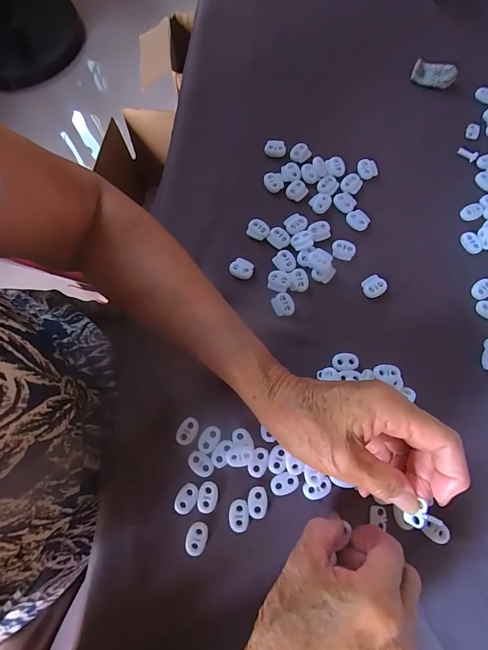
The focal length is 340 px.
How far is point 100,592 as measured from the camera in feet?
0.83

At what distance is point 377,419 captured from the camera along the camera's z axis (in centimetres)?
20.5

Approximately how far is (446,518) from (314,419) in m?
0.16

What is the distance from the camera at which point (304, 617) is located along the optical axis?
19.1 centimetres

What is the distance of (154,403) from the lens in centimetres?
33.7

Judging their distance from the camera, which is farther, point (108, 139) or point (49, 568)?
point (108, 139)

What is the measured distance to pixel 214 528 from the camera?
26.3cm

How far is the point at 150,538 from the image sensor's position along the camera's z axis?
26.1cm

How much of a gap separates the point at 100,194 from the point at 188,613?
1.065 ft

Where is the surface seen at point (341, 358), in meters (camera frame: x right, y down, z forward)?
(0.085, 0.029, 0.297)

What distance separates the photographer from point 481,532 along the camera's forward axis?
0.864 ft

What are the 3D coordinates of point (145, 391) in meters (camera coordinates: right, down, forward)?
(-0.100, 0.067, 0.343)

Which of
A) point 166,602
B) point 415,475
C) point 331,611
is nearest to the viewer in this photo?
point 331,611

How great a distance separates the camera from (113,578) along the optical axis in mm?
254

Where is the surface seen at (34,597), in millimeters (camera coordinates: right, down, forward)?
(-171, 222, 276)

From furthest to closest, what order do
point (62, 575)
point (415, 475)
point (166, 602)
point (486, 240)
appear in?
point (486, 240) > point (62, 575) > point (166, 602) > point (415, 475)

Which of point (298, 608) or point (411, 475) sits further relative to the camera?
point (411, 475)

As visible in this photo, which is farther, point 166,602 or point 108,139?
point 108,139

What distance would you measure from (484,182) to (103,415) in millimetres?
443

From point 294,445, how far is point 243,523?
0.311ft

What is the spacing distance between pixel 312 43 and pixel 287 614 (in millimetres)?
610

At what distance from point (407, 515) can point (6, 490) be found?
9.64 inches

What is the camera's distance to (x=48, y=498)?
0.24 m
